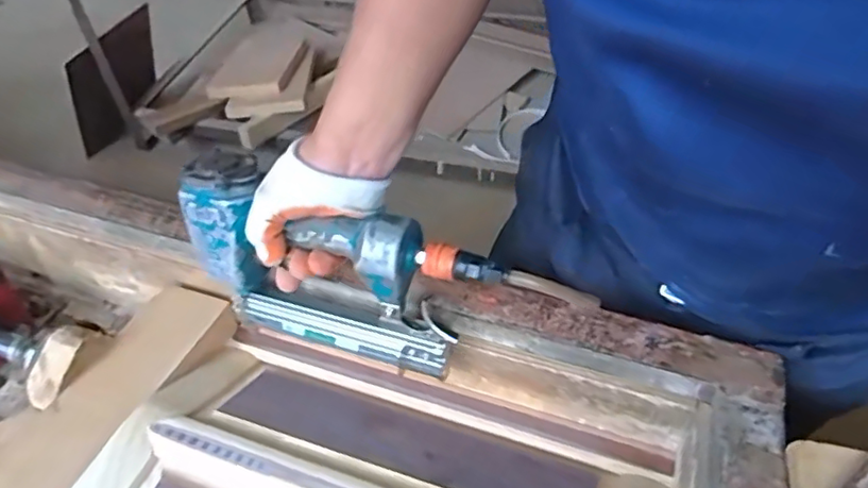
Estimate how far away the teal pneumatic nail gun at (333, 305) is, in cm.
49.7
